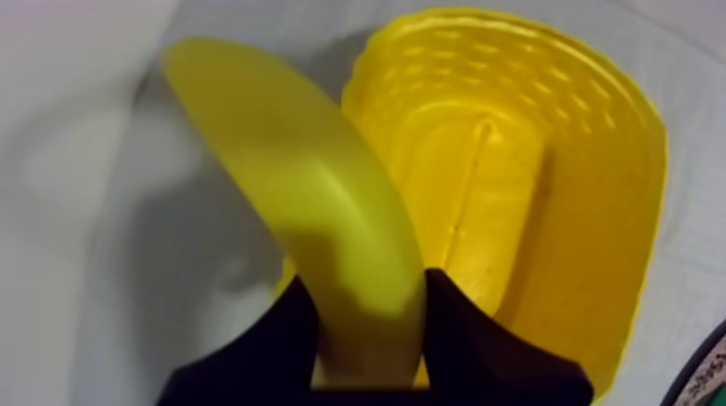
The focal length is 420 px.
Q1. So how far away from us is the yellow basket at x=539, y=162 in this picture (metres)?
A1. Approximately 0.301m

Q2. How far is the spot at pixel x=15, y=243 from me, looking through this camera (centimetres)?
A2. Approximately 32.3cm

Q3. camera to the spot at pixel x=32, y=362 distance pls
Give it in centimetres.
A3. Approximately 31.0cm

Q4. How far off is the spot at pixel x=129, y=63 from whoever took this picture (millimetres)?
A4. Approximately 322mm

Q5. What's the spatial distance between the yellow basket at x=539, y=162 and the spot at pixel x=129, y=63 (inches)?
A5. Approximately 14.3in

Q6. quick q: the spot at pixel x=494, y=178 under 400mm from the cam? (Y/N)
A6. Y

